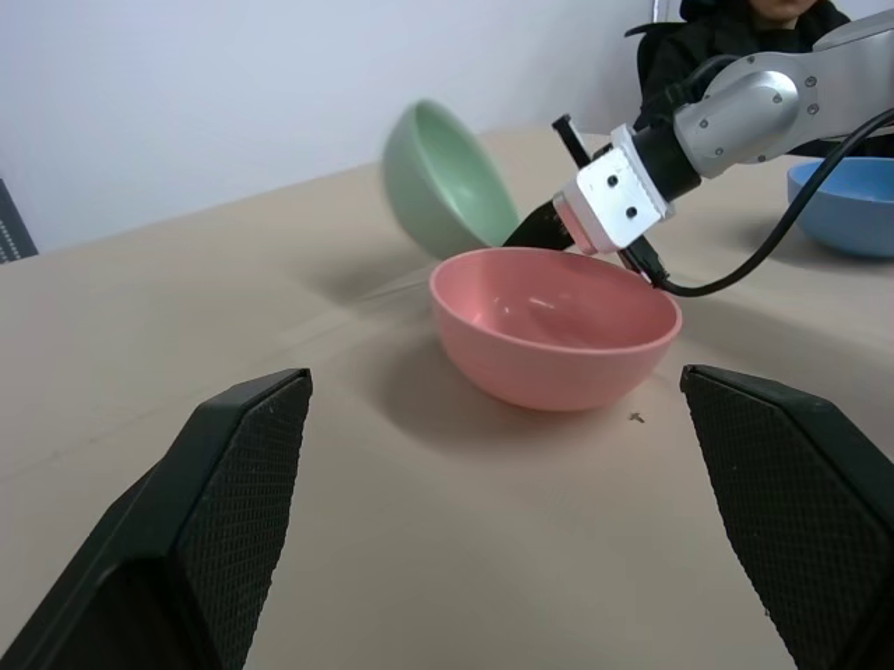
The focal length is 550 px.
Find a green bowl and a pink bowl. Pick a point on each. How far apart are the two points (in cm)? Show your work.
Green bowl: pixel (444, 210), depth ~ 35.4 cm
Pink bowl: pixel (556, 331), depth ~ 34.7 cm
Difference in the image plane ~ 10.5 cm
Depth difference = 35.4 - 34.7 = 0.7 cm
Distance = sqrt(difference in the image plane**2 + depth difference**2) = sqrt(10.5**2 + 0.7**2) = 10.5 cm
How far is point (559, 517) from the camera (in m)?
0.24
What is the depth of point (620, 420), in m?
0.29
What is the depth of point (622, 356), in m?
0.25
